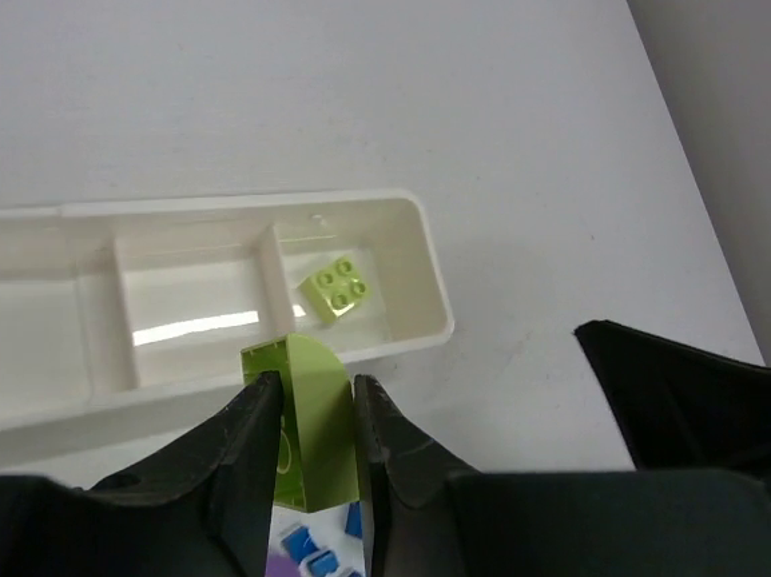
[request] is the yellow-green block @ [336, 290] thinner than 2 centimeters across
[reply] Nope.
[request] Using depth, how far is the yellow-green block @ [336, 290] from the white tray @ [66, 310] in centimetres? Round it.
[reply] Around 15 centimeters, point to point.
